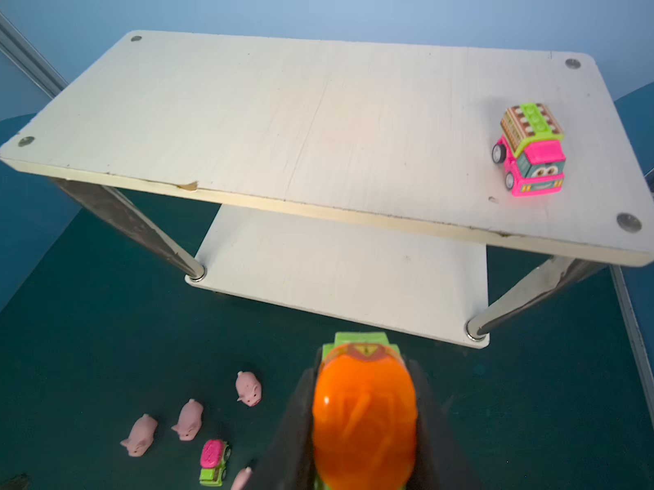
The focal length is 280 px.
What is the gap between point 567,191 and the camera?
0.17m

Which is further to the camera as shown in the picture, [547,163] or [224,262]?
[224,262]

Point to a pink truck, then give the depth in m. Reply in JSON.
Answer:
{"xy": [531, 152], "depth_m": 0.149}

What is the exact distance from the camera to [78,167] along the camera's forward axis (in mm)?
230

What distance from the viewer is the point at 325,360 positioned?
0.08 meters

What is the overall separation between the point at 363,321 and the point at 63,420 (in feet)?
1.67

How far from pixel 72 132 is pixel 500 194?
34.8 cm

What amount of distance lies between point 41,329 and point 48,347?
46 mm

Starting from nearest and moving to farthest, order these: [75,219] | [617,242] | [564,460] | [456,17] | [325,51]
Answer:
[617,242]
[325,51]
[456,17]
[564,460]
[75,219]

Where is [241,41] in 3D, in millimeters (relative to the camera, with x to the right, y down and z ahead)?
(-92, -207, 294)

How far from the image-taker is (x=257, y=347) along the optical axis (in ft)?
1.66

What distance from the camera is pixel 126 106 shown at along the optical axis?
0.26m

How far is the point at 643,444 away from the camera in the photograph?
364 millimetres

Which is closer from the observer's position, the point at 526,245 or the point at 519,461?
the point at 526,245

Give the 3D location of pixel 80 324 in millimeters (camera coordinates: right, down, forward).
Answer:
(-463, 138, 576)

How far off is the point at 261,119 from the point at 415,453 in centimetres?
23.2

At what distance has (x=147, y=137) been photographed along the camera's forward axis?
236 mm

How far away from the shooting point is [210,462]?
415 mm
